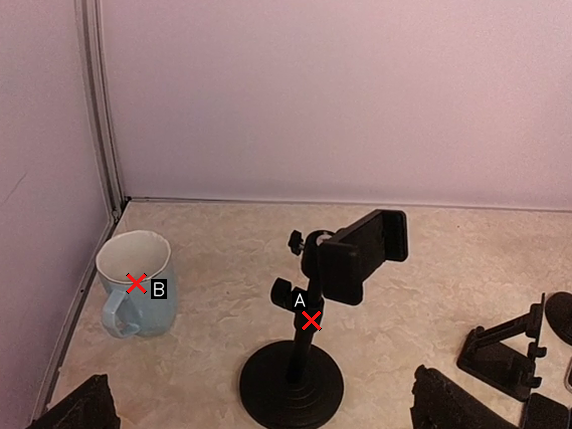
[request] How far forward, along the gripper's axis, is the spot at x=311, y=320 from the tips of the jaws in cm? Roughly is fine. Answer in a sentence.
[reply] The remaining forward travel before the fingers are even with the spot at x=311, y=320 is 15 cm.
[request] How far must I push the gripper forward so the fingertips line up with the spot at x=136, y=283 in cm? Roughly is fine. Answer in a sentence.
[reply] The forward offset of the spot at x=136, y=283 from the gripper's fingertips along the gripper's axis is 20 cm.
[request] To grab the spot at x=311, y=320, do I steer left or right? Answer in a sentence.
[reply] In this image, the spot at x=311, y=320 sits on the gripper's right.
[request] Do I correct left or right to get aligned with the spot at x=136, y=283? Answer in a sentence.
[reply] To bring the tool in line with the spot at x=136, y=283, nudge it left.
